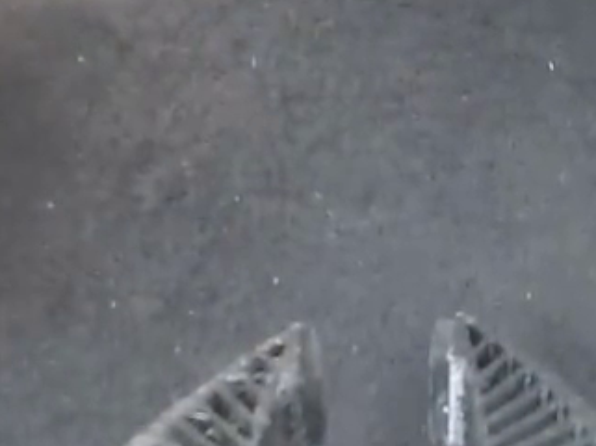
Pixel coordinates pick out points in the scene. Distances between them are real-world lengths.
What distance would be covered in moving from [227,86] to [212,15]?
1.5 centimetres

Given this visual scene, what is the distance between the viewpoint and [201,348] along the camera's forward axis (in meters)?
0.15

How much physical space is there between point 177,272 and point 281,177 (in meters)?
0.03

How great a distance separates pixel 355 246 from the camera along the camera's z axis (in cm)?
15.6

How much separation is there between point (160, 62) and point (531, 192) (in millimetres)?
76

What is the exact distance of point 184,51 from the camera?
16.6cm

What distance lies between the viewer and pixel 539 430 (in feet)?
0.36

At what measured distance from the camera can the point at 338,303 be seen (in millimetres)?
154

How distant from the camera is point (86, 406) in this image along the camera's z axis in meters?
0.15

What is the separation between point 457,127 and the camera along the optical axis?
16.3cm

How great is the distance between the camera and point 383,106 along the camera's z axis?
16.4 cm

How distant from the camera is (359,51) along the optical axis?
167 mm

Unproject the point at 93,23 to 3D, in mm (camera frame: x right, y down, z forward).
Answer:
(-39, -38, 168)

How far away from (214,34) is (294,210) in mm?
39

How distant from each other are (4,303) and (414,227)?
2.92 inches

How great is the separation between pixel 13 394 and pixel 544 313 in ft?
0.31

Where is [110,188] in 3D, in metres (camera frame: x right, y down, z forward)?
(-0.034, -0.006, 0.159)

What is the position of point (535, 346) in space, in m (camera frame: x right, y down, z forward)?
(0.044, 0.023, 0.151)
